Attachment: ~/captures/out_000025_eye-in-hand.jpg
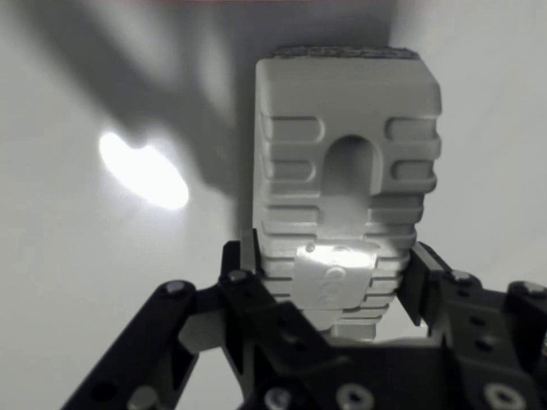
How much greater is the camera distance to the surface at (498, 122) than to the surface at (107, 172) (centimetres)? Approx. 3.6cm.
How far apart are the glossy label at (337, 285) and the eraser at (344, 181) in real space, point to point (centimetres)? Approx. 4.2cm.
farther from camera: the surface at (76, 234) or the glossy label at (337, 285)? The surface at (76, 234).
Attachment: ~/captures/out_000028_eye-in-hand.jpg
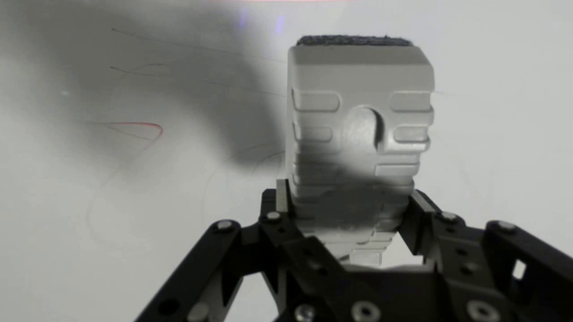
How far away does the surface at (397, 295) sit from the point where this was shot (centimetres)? Approx. 8.9cm.
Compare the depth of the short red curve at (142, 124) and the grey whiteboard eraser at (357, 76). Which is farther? The short red curve.
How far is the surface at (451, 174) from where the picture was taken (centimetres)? Approx. 34.5cm.
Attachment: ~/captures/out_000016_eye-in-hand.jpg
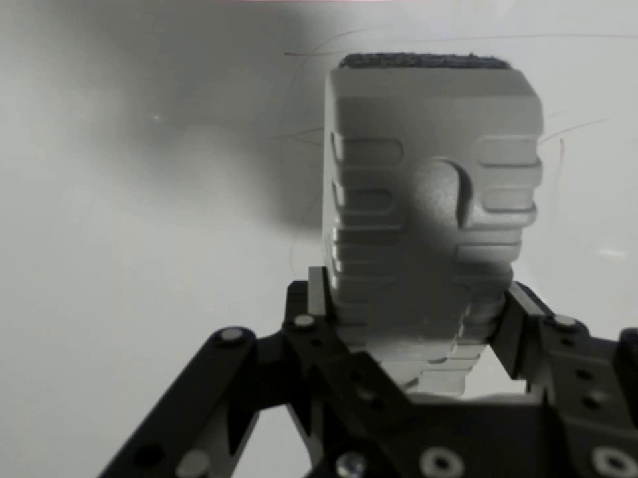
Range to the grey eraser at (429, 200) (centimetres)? Approx. 13.2cm.
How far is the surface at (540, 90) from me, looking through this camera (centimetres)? Approx. 29.6cm.
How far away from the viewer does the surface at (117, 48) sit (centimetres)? Approx. 36.0cm.
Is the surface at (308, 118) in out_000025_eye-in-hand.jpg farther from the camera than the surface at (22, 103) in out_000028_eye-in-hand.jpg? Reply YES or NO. NO.
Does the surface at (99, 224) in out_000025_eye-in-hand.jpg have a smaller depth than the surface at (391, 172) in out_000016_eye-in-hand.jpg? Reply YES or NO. NO.
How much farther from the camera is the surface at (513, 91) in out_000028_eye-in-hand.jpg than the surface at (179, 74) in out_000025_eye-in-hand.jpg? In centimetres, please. 20.8cm.
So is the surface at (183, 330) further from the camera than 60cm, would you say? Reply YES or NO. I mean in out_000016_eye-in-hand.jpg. NO.
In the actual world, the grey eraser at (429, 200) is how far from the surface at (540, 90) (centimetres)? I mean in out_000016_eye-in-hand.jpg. Approx. 21.0cm.
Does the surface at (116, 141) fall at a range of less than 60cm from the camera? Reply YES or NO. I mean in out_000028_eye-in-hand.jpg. YES.
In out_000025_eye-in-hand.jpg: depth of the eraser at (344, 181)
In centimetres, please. Approx. 13.7cm.
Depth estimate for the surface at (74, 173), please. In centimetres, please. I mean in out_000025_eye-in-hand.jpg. Approx. 16.8cm.
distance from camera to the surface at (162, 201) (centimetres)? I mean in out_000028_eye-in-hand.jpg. Approx. 31.8cm.
